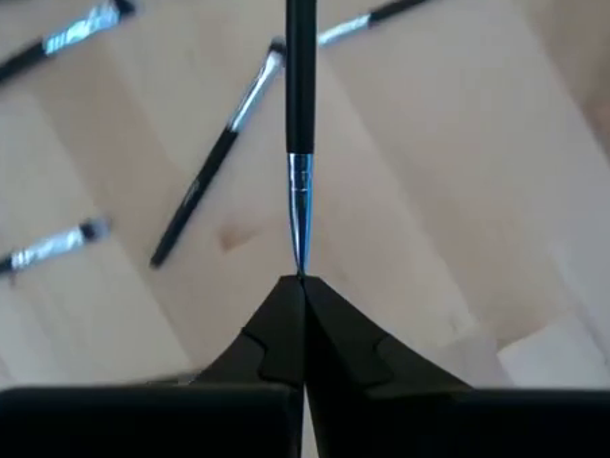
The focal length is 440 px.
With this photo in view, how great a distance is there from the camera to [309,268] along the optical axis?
230 mm

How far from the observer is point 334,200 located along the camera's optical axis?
22.7 centimetres

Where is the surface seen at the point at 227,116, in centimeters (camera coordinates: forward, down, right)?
(22.2, -5.8, -4.0)

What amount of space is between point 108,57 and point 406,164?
164mm

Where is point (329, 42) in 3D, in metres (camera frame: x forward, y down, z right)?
(0.220, -0.094, 0.012)

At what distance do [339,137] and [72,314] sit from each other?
172mm

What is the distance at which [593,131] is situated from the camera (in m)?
0.228

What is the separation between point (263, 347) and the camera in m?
0.068

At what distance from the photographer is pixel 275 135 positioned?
0.224 metres

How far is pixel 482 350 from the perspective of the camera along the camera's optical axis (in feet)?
0.774

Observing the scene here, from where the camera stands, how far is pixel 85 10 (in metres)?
0.215

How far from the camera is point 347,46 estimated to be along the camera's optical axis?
0.725ft

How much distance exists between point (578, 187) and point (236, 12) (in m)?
0.192

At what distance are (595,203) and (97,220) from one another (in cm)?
25.5

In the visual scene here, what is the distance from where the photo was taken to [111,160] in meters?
0.222

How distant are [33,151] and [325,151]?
15.6cm

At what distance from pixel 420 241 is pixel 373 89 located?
0.080 m

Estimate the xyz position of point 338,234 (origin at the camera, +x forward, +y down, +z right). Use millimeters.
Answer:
(229, 3, 16)
